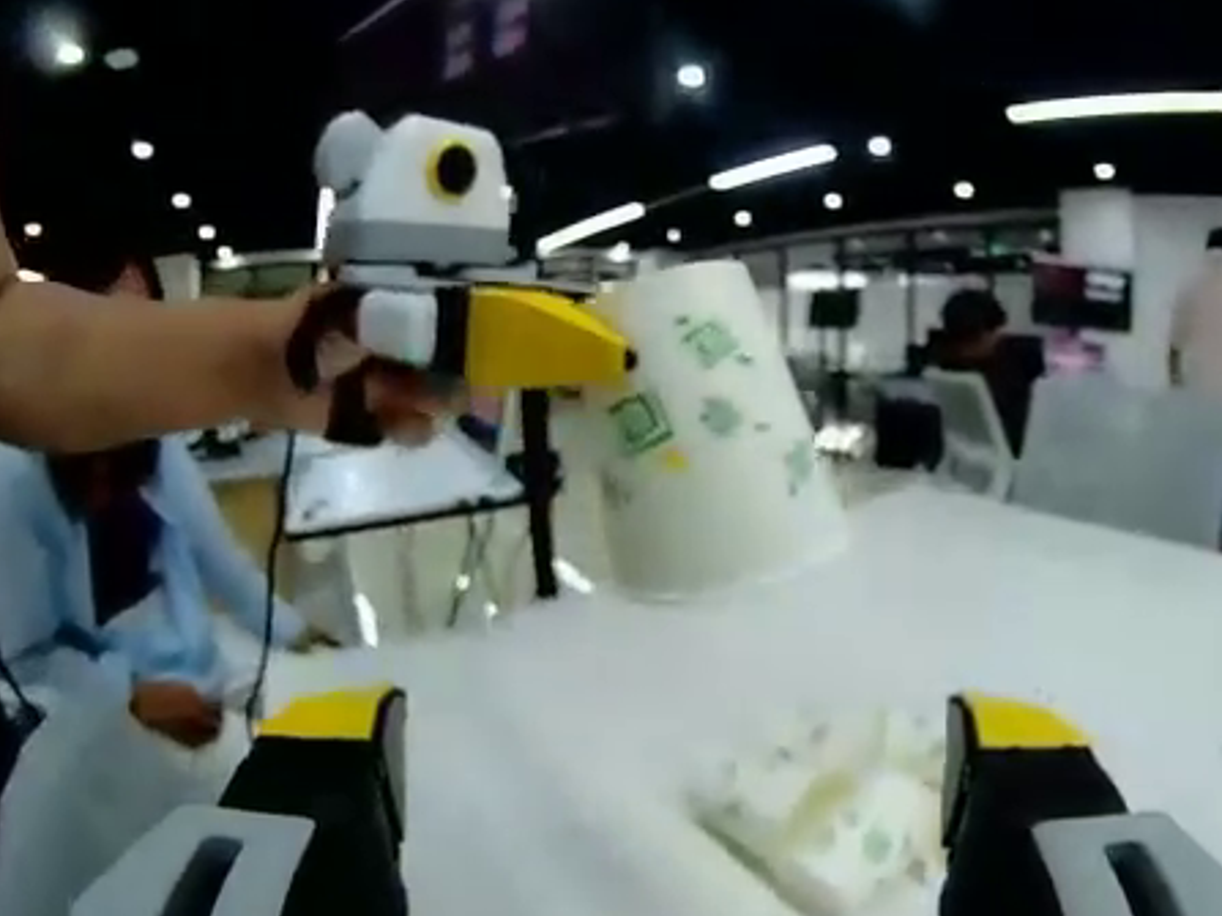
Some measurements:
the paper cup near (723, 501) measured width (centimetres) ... 6
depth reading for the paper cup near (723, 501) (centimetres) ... 14
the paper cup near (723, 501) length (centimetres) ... 8
